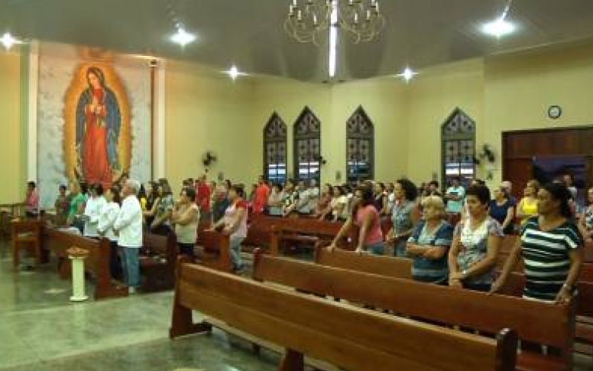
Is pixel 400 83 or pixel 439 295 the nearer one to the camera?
pixel 439 295

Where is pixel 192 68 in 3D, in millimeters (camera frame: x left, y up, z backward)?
(3343, 3775, -19052)

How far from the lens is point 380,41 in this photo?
1234 cm

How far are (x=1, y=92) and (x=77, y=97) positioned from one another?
6.38 feet

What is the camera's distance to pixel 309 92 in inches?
751

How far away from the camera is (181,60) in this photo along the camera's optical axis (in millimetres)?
14087

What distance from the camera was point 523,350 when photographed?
151 inches

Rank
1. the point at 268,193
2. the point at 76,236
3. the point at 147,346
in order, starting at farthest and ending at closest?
the point at 268,193, the point at 76,236, the point at 147,346

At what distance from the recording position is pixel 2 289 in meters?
8.04

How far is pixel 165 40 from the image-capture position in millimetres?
12040

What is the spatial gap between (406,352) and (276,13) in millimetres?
8167

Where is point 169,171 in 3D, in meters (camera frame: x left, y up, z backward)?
(4.08, 0.44, -18.91)

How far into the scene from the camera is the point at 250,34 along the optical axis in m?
11.7

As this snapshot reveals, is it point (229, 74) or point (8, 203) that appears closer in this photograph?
point (8, 203)

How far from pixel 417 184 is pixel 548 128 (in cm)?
640

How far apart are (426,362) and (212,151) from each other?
17.5 meters

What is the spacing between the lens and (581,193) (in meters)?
14.0

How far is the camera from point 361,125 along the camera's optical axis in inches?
750

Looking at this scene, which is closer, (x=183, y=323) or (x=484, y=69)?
(x=183, y=323)

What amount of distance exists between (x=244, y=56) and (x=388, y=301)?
10265mm

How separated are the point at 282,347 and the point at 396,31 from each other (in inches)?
331

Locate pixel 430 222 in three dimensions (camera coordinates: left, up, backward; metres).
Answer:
(-1.03, -0.29, -4.51)

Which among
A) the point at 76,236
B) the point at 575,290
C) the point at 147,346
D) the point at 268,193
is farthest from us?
the point at 268,193
